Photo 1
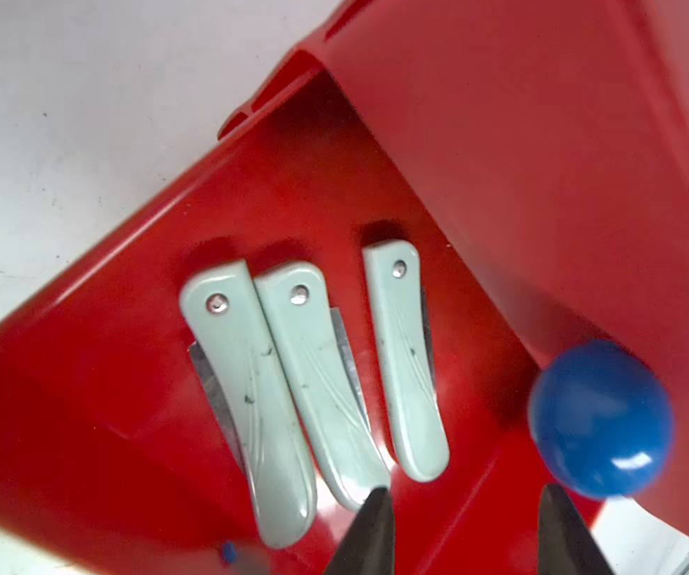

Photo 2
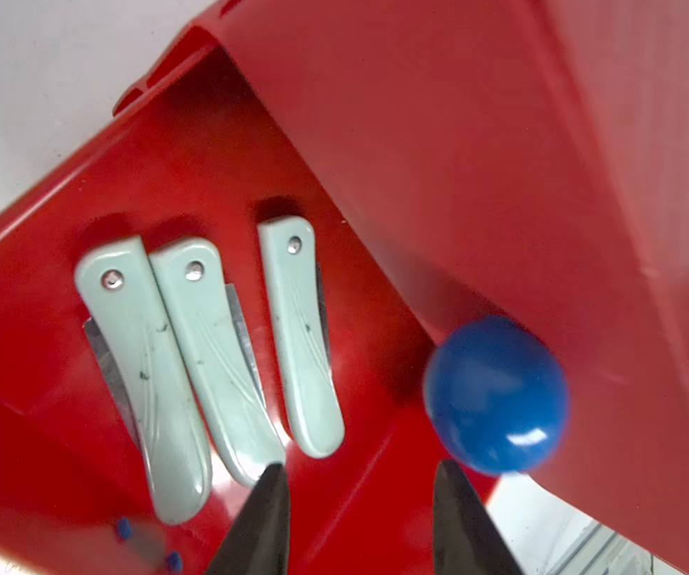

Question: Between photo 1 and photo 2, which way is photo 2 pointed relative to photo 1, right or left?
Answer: right

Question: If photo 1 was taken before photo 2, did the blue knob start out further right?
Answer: yes

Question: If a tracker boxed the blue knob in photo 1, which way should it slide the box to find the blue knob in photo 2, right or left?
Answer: left

